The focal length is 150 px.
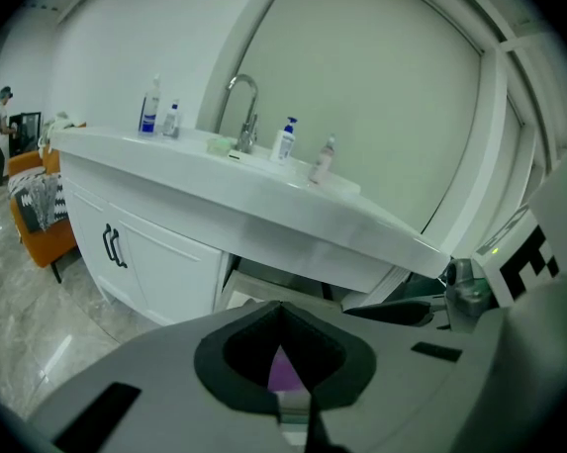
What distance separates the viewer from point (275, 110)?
639 mm

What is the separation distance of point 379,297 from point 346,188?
44.4cm

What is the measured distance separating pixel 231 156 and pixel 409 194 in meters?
1.024

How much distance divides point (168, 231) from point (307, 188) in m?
0.237

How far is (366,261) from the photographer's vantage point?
0.222 meters

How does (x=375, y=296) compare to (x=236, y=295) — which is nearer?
(x=375, y=296)

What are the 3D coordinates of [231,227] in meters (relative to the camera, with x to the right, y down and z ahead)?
(-0.075, 0.002, 0.208)

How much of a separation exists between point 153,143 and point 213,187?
0.316 ft

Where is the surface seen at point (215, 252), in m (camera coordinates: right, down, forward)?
(-0.112, 0.043, 0.230)

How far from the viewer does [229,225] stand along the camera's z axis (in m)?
0.205

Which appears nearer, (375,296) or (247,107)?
(375,296)

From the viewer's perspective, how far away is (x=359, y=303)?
274mm

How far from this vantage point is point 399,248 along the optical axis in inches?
6.54

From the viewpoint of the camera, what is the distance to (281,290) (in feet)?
0.979

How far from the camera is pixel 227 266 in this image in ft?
0.846

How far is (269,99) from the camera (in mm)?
616

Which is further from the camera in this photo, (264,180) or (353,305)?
(353,305)

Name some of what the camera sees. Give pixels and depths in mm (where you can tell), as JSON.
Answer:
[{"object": "orange chair", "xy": [48, 248]}, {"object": "white counter", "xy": [256, 200], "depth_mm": 151}, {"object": "faucet", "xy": [247, 134], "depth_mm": 473}]
